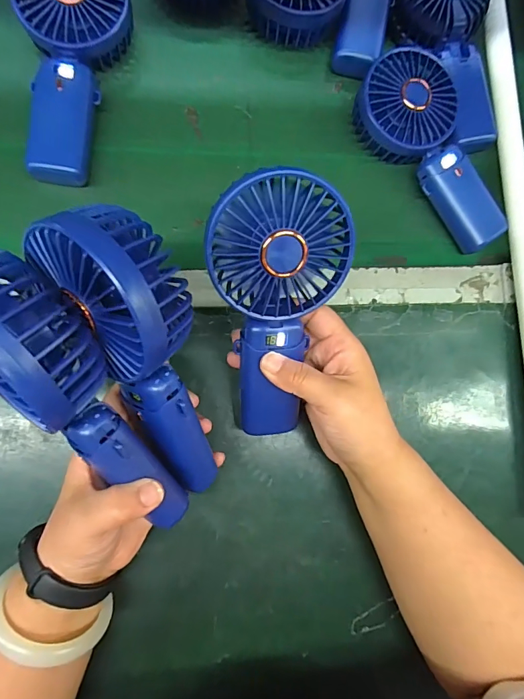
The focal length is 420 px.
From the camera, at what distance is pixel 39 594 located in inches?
9.84

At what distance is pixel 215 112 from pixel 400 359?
273 mm

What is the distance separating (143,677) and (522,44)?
65.9cm

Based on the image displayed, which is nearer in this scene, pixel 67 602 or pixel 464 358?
pixel 67 602

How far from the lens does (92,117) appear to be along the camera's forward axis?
342 mm

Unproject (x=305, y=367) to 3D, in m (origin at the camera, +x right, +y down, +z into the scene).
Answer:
(0.028, 0.012, 0.270)

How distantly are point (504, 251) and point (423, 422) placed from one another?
0.573ft

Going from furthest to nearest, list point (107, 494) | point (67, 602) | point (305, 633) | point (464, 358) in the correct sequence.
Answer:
point (464, 358), point (305, 633), point (67, 602), point (107, 494)

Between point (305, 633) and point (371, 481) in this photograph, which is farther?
point (305, 633)

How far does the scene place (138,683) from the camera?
0.31 metres

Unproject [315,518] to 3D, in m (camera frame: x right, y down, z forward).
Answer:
(0.044, 0.138, 0.340)

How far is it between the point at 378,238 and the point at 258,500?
259mm

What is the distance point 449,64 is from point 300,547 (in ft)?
1.45

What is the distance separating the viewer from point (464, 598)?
0.908 feet

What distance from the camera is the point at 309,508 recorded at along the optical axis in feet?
1.12

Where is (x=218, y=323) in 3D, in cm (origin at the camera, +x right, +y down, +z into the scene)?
(-3.5, -2.1, 34.0)

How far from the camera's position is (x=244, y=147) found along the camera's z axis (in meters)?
0.38

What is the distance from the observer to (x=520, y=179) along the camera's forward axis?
0.37 m

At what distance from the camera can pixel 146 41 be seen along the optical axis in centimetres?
37.1

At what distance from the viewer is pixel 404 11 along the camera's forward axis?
15.05 inches

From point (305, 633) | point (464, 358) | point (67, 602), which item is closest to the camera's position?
point (67, 602)

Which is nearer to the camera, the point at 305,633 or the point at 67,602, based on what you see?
the point at 67,602
